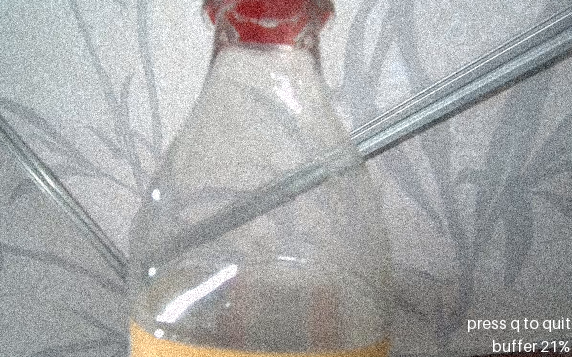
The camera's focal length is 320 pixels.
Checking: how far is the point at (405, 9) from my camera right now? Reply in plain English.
Along the camera's viewing axis, the point at (405, 9) is 38.6 cm out.
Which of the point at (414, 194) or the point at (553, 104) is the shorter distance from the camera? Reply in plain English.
In this photo, of the point at (414, 194) and the point at (553, 104), the one closer to the camera is the point at (553, 104).
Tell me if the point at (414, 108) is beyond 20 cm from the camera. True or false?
true
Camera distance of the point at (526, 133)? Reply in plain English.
The image puts the point at (526, 133) at a depth of 41.1 cm.
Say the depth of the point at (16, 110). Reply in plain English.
The depth of the point at (16, 110) is 65.5 cm.
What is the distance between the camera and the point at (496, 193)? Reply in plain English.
The point at (496, 193) lies at roughly 45.1 cm from the camera.
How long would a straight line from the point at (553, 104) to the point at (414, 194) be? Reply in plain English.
Between the point at (553, 104) and the point at (414, 194), the distance is 17.1 cm.
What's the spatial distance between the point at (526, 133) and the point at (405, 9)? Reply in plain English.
The vector from the point at (526, 133) to the point at (405, 9) has a length of 19.4 cm.
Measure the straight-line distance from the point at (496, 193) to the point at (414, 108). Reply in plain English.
The vector from the point at (496, 193) to the point at (414, 108) has a length of 15.8 cm.
